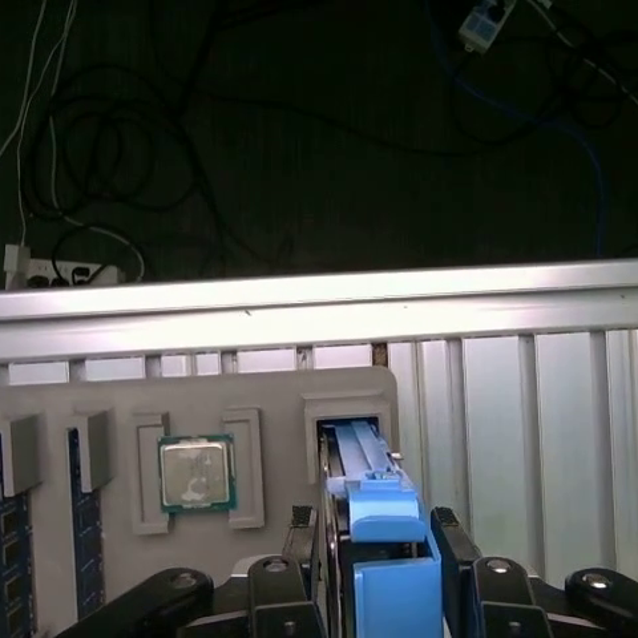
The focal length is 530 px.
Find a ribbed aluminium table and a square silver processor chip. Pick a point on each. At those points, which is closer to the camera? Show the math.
Ribbed aluminium table: at (585, 440), depth ≈ 28.5 cm
Square silver processor chip: at (197, 473), depth ≈ 25.6 cm
Comparison: 25.6 < 28.5
Answer: square silver processor chip
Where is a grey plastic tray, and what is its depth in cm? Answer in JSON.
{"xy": [281, 400], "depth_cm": 27.0}
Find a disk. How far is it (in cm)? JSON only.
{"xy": [371, 459], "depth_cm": 17.8}
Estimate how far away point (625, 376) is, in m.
0.29
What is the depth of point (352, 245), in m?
1.11
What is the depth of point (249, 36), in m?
1.09
